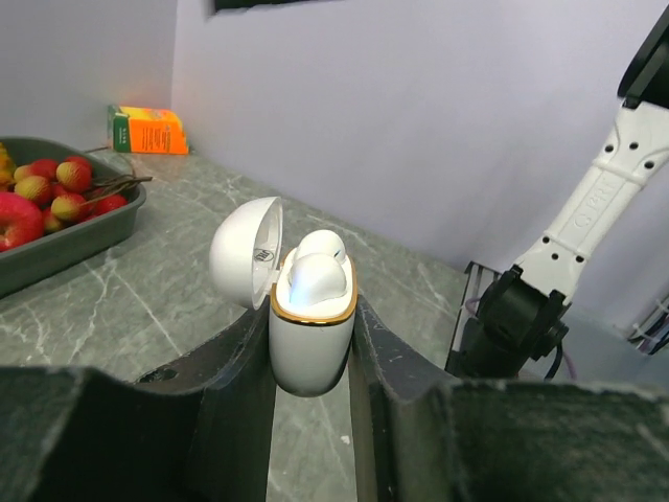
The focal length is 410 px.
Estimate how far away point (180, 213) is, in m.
0.651
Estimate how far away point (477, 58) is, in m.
0.628
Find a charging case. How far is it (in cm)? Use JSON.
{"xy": [309, 339], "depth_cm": 9.4}
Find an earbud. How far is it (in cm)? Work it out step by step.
Pixel: (319, 277)
Endpoints: (292, 280), (345, 280)
Apparent size = 345 - 292 = 53 px
Real size ≈ 1.3 cm
Depth = focal length * real size / apparent size = 410 * 1.3 / 53 = 10.1 cm
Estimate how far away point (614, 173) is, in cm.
38.0
